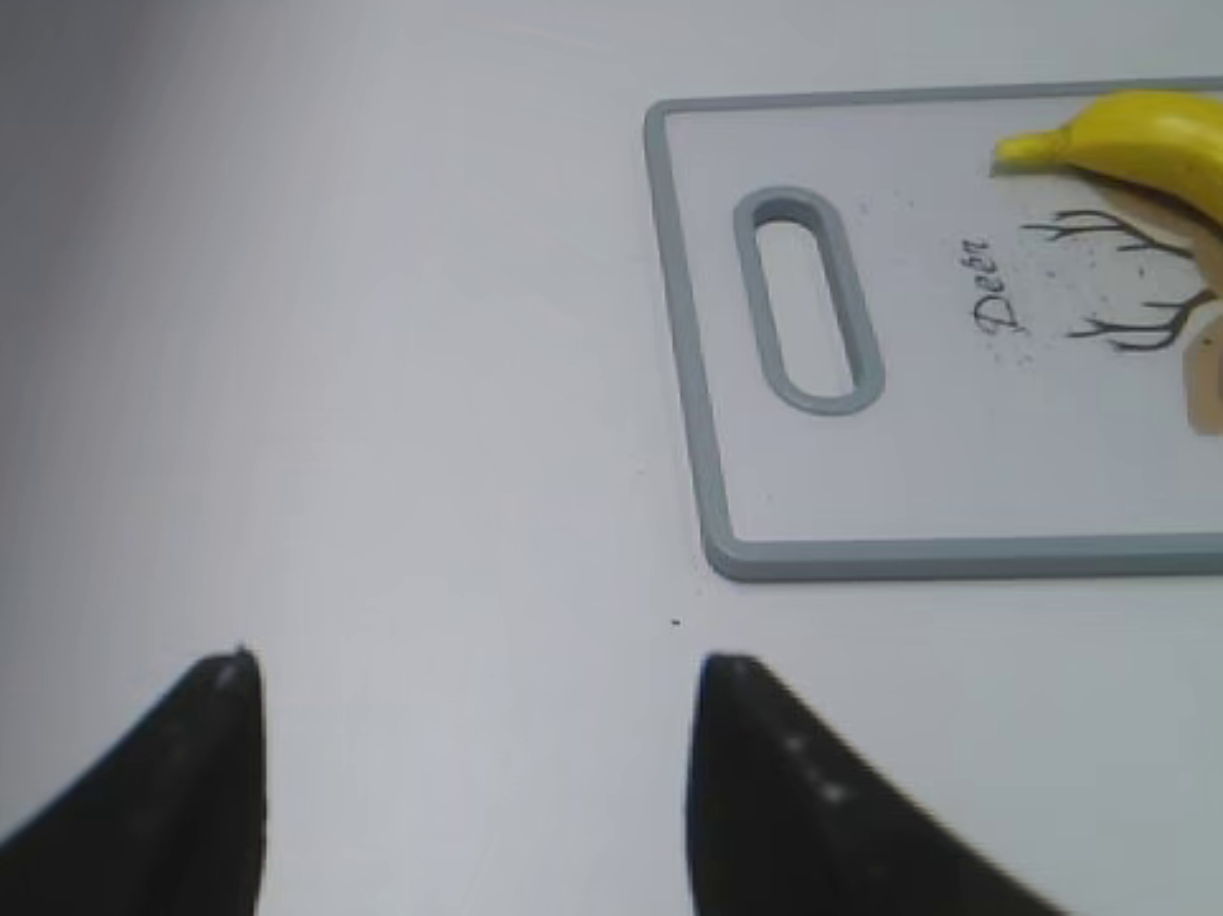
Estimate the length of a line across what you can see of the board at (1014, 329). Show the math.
Physical size ≈ 18.0 cm
Endpoints: (672, 337), (1205, 326)
Size in the image = √((1205 - 672)² + (337 - 326)²) = 533 px
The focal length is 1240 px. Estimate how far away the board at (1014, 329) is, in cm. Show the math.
Depth = focal length · physical size / size in the image = 1240 · 18.0 / 533 = 41.9 cm
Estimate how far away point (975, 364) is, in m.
0.43
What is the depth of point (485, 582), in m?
0.39
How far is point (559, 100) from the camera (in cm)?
53.6
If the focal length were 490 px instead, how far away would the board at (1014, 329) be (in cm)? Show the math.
Depth = focal length · physical size / size in the image = 490 · 18.0 / 533 = 16.5 cm
